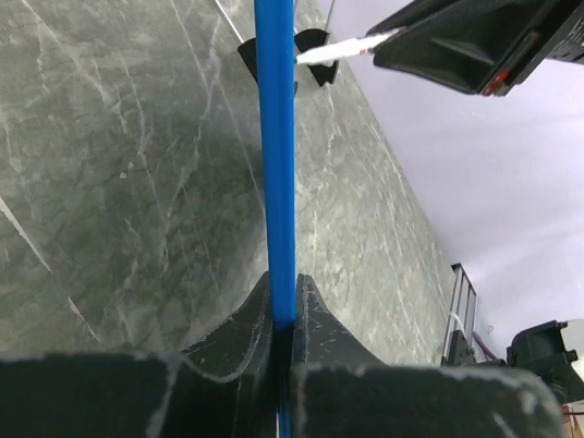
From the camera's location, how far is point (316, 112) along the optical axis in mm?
515

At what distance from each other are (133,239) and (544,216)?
686 millimetres

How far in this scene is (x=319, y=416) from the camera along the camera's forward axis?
31 mm

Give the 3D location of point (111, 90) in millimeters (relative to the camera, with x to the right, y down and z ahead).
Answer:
(-113, -80, 273)

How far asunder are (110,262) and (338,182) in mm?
312

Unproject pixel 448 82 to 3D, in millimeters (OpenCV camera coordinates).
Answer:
(103, -90, 278)

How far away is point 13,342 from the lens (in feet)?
0.58

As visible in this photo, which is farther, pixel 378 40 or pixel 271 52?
pixel 378 40

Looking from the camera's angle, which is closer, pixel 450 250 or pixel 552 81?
pixel 552 81

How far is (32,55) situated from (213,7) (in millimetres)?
219

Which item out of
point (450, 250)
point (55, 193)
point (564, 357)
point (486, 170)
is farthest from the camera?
point (450, 250)

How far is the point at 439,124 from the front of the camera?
2.303 ft

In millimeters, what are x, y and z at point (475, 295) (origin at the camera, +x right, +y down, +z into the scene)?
(350, 146, 792)

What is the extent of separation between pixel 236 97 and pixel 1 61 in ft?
0.64

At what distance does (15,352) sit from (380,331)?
339 mm

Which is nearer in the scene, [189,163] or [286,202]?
[286,202]

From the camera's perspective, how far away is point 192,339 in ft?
0.82

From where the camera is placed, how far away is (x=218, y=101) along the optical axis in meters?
0.36

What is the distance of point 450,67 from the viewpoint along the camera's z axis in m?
0.28

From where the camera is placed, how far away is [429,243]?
0.69 metres

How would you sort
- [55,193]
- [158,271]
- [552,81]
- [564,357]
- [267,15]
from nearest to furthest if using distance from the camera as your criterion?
[267,15] → [55,193] → [158,271] → [564,357] → [552,81]

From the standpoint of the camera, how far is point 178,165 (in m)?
0.30

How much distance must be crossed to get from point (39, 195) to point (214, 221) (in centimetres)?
11.5
